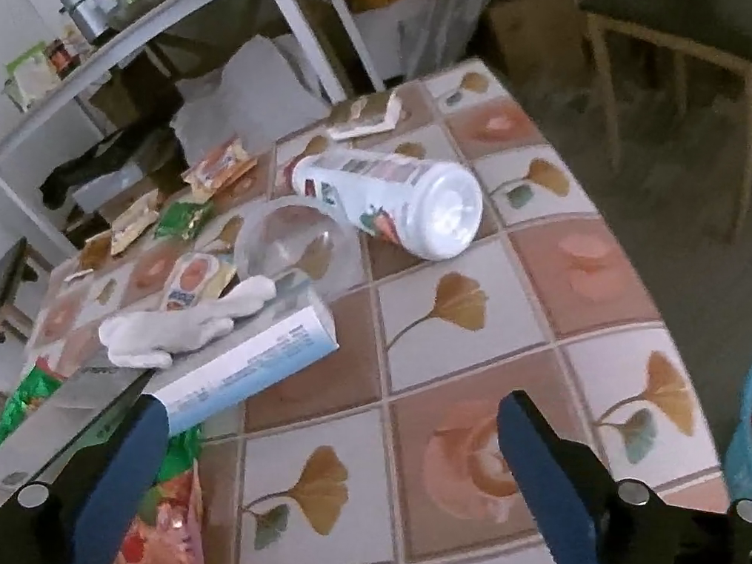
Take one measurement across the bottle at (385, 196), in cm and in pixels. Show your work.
Real size ≈ 5.7 cm
Edge pixels: (380, 235), (392, 152)
Size in the image = √((392 − 380)² + (235 − 152)²) = 84 px
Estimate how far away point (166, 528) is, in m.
0.199
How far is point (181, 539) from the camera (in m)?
0.196
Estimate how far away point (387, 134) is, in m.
0.461
